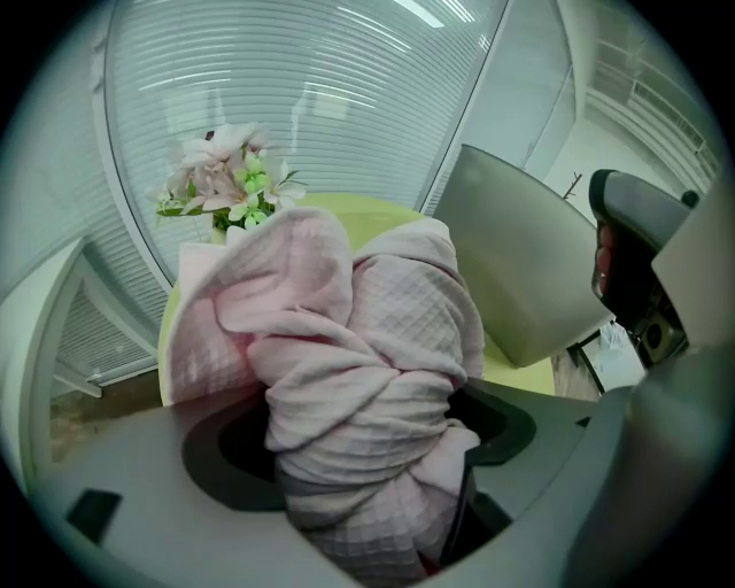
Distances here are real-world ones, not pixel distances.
measured distance the spot at pixel (511,323) to the spot at pixel (493,306): 4.1 cm
closer one (the spot at pixel (527,280), the spot at pixel (493,306)): the spot at pixel (527,280)
the spot at pixel (470,254) camera distance: 26.4 cm
